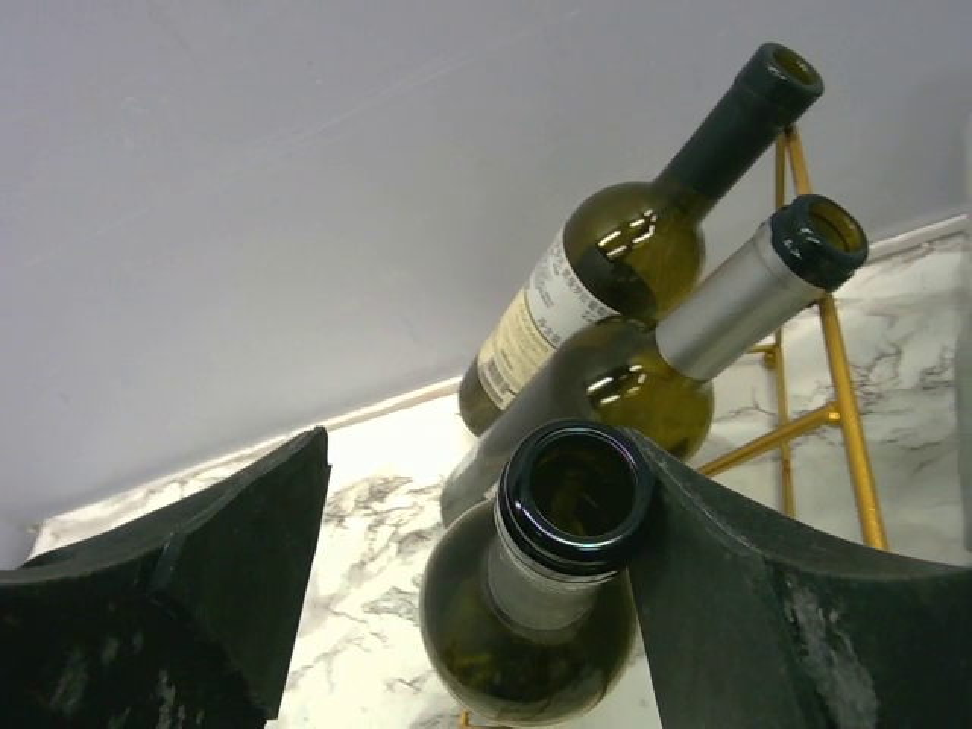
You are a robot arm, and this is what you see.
<question>do i go right to grab the lowest wine bottle at (626, 257)? Return a boolean.</question>
<answer>true</answer>
<question>distance camera the lowest wine bottle at (626, 257)
In inches, please. Digits only.</question>
<answer>11.0</answer>
